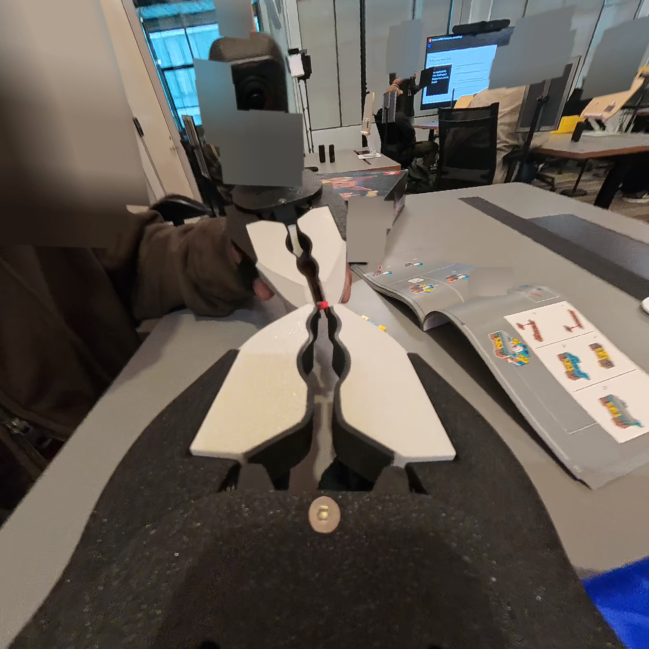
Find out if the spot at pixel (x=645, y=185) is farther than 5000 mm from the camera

no

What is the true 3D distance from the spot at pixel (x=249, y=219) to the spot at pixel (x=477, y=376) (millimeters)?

230 mm

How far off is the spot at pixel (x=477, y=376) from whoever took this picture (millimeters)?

239 mm

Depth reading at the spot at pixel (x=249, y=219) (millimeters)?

203 mm

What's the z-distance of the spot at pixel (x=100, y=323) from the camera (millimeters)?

321 mm

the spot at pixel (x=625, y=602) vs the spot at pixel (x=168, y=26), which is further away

the spot at pixel (x=168, y=26)

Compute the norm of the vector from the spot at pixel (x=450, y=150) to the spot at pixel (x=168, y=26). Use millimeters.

4496 mm

